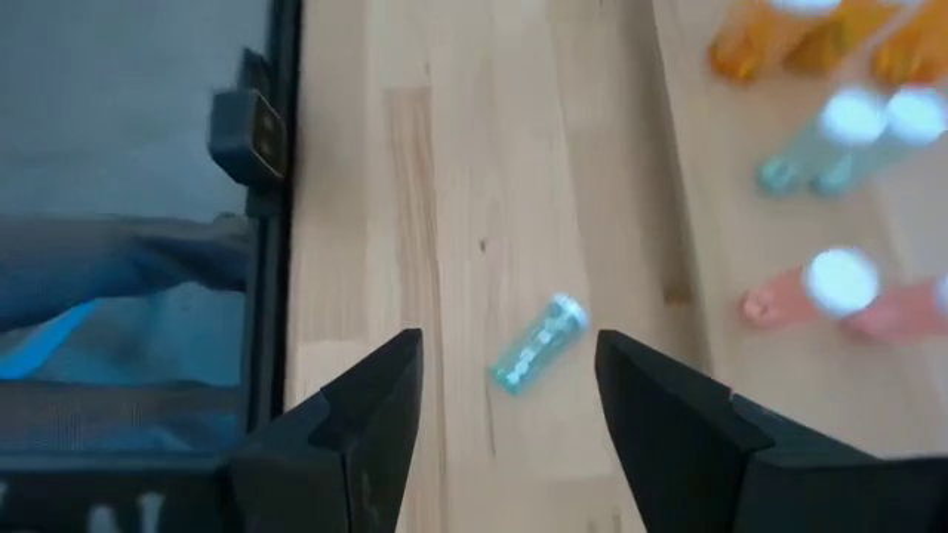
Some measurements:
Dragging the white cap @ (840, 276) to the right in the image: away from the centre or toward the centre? away from the centre
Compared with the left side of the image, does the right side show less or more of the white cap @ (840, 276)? more
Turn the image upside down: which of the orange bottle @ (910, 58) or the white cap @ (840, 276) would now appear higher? the white cap
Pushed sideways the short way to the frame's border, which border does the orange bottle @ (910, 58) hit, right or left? right
